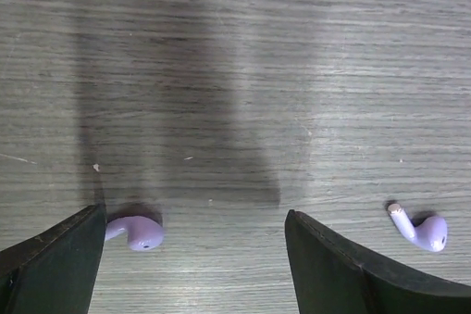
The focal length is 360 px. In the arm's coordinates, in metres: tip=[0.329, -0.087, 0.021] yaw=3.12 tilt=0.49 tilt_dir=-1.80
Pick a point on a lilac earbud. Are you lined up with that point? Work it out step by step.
Lilac earbud: at (430, 236)
Where the gripper would land: (192, 206)
Offset right in the picture ≈ 0.107 m
Offset up in the picture ≈ -0.015 m
Picture right, in the arm's axes = (cos(yaw), sin(yaw)) = (cos(3.12), sin(3.12)) = (-1.000, 0.022)
Picture up, in the arm's axes = (-sin(yaw), cos(yaw)) = (-0.022, -1.000)
Move = offset right × picture right + offset up × picture up = 0.107 × (-1.000, 0.022) + (-0.015) × (-0.022, -1.000) = (-0.107, 0.017) m
Goal = tip + move = (0.329, -0.087) + (-0.107, 0.017) = (0.222, -0.070) m
Distance to move = √((-0.107)² + 0.017²) = 0.108 m
Lined up (within 0.02 m)? 0.108 ≥ 0.02, so no
